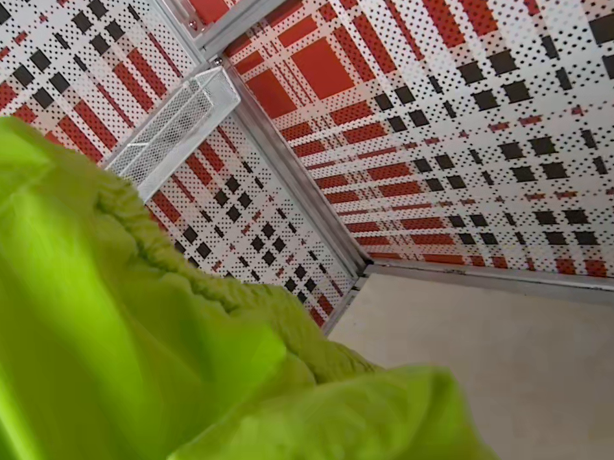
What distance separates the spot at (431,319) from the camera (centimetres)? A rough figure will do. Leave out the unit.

67

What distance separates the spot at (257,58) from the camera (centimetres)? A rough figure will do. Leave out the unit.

65

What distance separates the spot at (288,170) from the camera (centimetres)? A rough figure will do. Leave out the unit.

77

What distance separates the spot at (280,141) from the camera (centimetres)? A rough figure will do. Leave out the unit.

75

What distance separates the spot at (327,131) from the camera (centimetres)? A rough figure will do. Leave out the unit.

68

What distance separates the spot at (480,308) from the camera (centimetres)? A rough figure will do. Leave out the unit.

64

